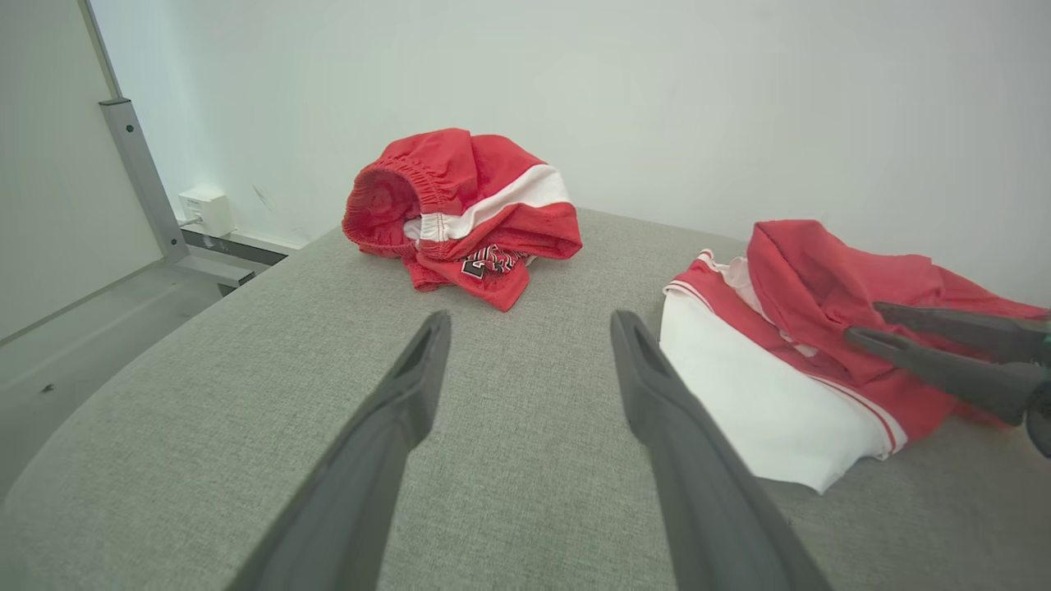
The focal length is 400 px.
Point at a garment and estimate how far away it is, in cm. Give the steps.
Location: (461, 208)
Edges: (415, 288), (515, 144)
Span in pixels = √((515 - 415)² + (288 - 144)²) = 175 px
Actual span ≈ 13.4 cm
Depth = focal length × actual span / span in pixels = 400 × 13.4 / 175 = 30.6 cm
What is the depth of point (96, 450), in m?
0.198
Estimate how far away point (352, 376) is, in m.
0.243
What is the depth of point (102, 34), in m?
0.586
